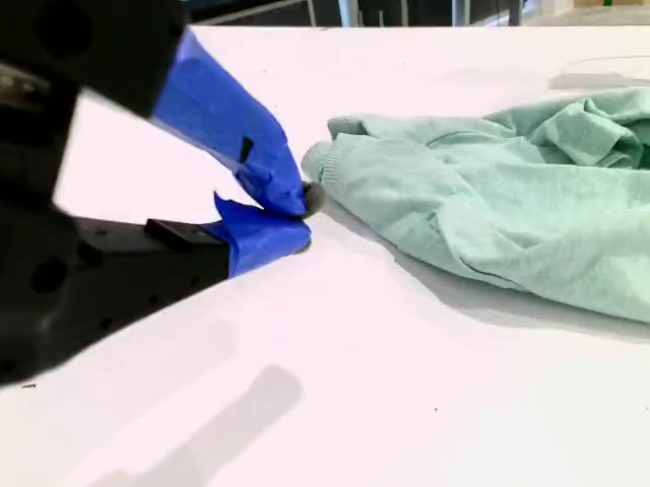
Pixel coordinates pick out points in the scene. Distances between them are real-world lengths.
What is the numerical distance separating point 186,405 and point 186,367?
0.017 metres

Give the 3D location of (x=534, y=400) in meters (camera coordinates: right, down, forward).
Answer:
(0.053, 0.051, 0.125)

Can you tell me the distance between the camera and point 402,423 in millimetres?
124

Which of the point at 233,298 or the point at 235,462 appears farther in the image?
the point at 233,298

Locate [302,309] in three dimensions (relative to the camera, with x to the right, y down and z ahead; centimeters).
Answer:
(-1.8, 3.3, 17.1)

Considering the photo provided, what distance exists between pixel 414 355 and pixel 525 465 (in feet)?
0.145

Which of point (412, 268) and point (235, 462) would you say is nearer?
point (235, 462)

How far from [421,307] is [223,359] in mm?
74

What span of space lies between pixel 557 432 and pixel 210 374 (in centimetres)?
10.6

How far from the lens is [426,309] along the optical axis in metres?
0.162

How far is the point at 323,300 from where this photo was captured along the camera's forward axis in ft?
0.572

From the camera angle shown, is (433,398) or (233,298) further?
(233,298)

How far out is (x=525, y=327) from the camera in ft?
0.480

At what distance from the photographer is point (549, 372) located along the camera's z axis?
13.2 centimetres

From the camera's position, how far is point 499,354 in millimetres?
140

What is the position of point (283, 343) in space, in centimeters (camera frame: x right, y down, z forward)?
(-2.3, 4.3, 15.7)

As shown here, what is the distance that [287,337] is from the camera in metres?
0.160

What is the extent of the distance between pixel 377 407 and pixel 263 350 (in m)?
0.048

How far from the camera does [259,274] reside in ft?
0.637

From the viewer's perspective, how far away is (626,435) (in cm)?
11.3

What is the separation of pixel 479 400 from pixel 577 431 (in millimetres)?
25
